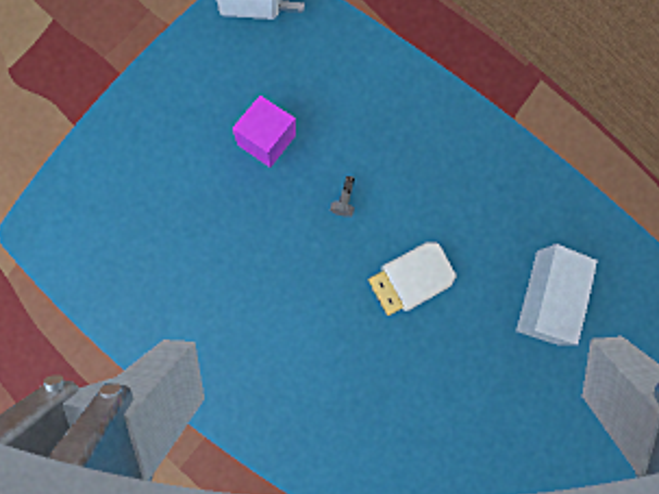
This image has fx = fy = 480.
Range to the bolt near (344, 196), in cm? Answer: 29.3 cm
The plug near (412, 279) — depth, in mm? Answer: 286 mm
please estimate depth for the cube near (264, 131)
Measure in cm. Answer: 28.0 cm
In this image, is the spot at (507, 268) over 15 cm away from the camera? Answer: Yep
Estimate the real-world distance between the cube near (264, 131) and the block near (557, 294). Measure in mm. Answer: 206 mm
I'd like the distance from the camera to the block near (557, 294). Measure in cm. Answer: 27.2 cm
